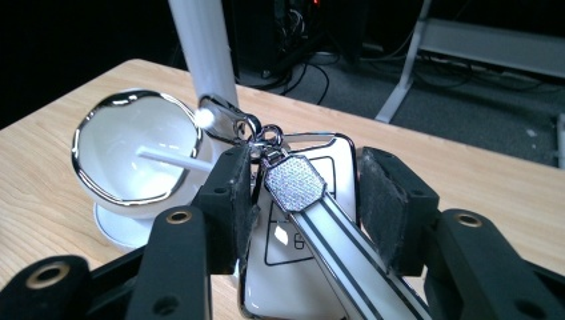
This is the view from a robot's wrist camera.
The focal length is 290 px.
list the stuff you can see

Black gripper fingers, a white cup with a silver rim, a white and silver object with a strap, a white pole, a wooden tabletop, and some cables on the floor behind.

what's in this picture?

A black two-fingered gripper is over a shiny white and silver object with a strap and a sparkly tag, next to a white silver-rimmed cup on a light wood table.

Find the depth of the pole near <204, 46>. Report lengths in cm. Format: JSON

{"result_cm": 12.2}

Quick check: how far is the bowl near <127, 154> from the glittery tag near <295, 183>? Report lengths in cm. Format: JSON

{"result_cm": 29.1}

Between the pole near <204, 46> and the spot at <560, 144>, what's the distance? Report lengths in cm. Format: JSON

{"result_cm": 169.0}

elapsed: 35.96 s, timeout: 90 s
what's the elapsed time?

Elapsed time is 35.96 s.

